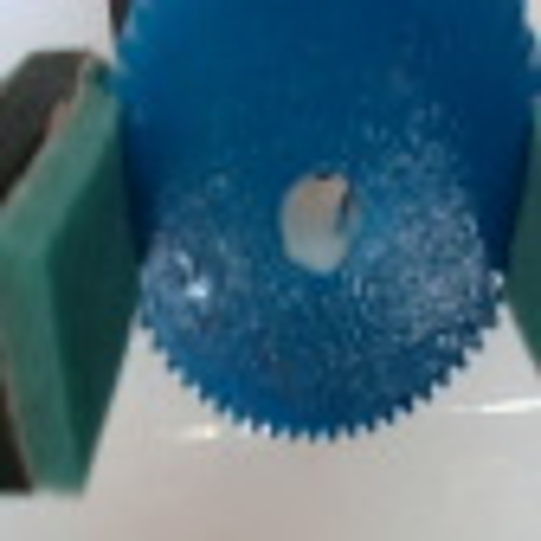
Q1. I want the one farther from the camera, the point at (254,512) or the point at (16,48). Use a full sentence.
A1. From the camera's viewpoint, the farther of the point at (254,512) and the point at (16,48) is the point at (254,512).

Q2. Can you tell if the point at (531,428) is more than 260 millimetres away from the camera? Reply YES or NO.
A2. YES

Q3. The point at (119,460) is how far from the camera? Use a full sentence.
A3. From the lens, the point at (119,460) is about 387 millimetres away.

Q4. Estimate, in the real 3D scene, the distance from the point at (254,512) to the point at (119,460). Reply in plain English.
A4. Straight-line distance, the point at (254,512) to the point at (119,460): 128 millimetres.

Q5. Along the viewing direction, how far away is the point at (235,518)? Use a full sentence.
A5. The point at (235,518) lies at roughly 407 millimetres from the camera.

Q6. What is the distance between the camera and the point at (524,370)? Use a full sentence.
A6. The estimated depth of the point at (524,370) from the camera is 360 millimetres.

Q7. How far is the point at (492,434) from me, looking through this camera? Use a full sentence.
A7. The photo places the point at (492,434) at a depth of 372 millimetres.

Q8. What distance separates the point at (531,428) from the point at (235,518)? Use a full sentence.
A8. distance from the point at (531,428) to the point at (235,518) is roughly 272 millimetres

